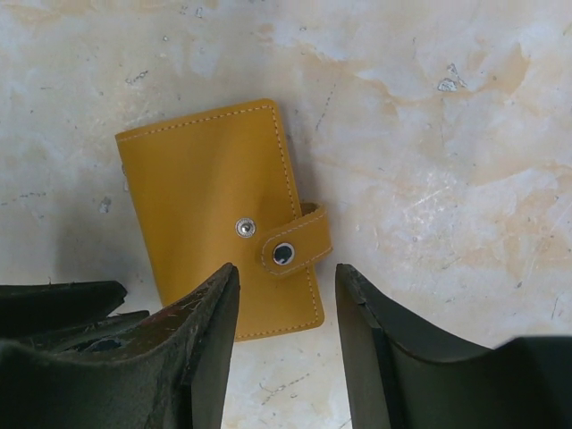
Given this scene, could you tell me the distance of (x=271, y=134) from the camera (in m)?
0.169

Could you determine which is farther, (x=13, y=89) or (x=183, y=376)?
(x=13, y=89)

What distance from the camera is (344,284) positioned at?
12.2cm

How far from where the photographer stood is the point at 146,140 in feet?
0.577

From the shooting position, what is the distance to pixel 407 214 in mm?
181

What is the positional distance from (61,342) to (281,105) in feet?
0.434

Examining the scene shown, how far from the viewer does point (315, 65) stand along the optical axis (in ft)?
0.563

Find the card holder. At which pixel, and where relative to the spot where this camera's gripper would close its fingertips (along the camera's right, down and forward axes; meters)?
[215,201], offset (-0.032, -0.027, 0.025)

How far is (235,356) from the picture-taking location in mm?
205

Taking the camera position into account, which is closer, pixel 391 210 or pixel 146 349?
pixel 146 349

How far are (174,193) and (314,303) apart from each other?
8.0 centimetres

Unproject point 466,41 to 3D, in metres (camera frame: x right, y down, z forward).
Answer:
(0.078, -0.075, 0.163)

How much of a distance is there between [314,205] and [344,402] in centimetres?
10.8

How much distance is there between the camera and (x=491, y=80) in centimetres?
16.5

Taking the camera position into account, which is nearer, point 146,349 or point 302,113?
point 146,349

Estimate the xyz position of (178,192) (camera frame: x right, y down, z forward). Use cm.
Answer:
(-4.8, -1.0, 17.5)

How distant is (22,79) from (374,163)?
17.1cm

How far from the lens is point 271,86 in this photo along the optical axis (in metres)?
0.175
